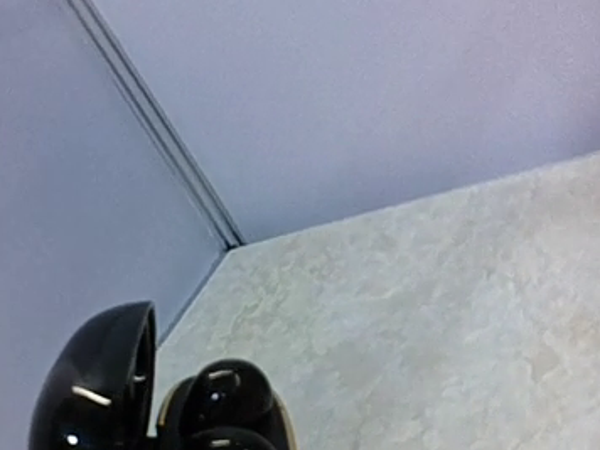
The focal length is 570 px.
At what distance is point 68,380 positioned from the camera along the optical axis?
7.5 cm

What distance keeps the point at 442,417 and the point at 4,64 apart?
69.6 cm

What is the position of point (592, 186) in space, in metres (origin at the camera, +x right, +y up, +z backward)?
(0.329, 0.049, -0.591)

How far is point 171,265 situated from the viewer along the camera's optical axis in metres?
0.881

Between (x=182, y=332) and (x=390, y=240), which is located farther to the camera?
(x=182, y=332)

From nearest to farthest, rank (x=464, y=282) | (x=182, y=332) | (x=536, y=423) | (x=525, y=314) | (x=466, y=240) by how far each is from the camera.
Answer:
(x=536, y=423), (x=525, y=314), (x=464, y=282), (x=466, y=240), (x=182, y=332)

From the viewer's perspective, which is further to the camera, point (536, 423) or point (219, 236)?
point (219, 236)

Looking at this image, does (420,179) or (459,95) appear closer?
(459,95)

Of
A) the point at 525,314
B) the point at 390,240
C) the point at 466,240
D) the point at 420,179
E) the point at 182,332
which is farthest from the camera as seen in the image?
the point at 420,179

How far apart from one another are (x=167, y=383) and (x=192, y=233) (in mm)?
333

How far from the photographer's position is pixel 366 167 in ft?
2.794

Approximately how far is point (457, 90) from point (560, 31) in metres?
0.161

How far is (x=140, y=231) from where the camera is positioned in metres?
0.847

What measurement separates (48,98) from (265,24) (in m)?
0.326

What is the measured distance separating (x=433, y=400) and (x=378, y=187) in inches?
18.15

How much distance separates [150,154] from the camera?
0.907m

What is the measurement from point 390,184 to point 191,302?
35.2cm

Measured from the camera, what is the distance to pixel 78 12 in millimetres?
834

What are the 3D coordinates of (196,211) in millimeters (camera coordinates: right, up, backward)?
(-176, 24, -968)

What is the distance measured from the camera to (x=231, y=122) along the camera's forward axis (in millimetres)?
888

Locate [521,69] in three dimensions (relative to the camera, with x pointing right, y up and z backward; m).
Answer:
(0.288, 0.202, -0.693)

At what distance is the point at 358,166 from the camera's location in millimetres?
855

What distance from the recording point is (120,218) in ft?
2.684
